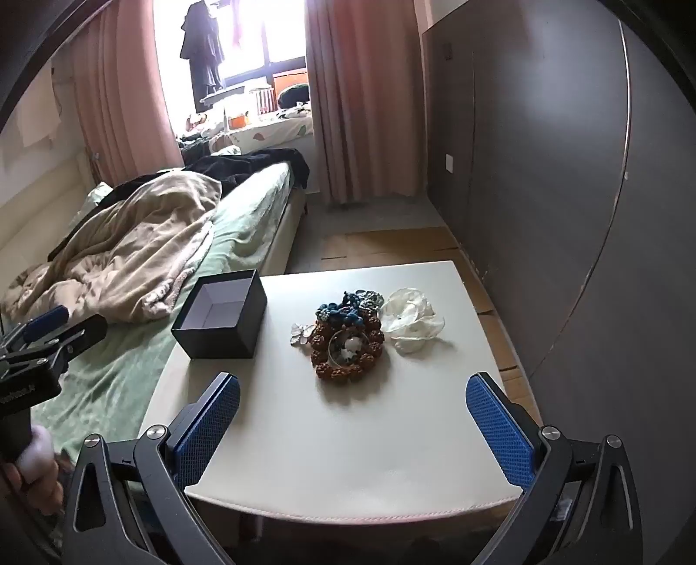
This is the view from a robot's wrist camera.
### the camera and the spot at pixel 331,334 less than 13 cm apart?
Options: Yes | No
No

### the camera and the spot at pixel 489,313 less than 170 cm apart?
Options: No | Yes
Yes

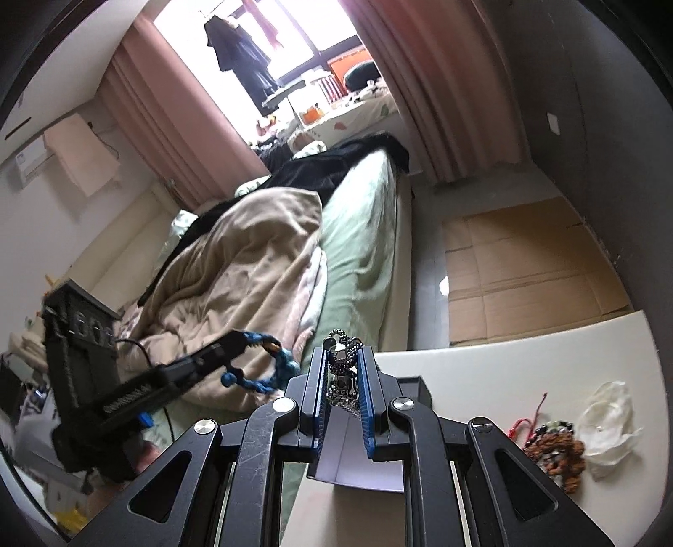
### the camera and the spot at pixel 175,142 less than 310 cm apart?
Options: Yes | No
Yes

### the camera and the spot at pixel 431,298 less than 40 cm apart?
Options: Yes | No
No

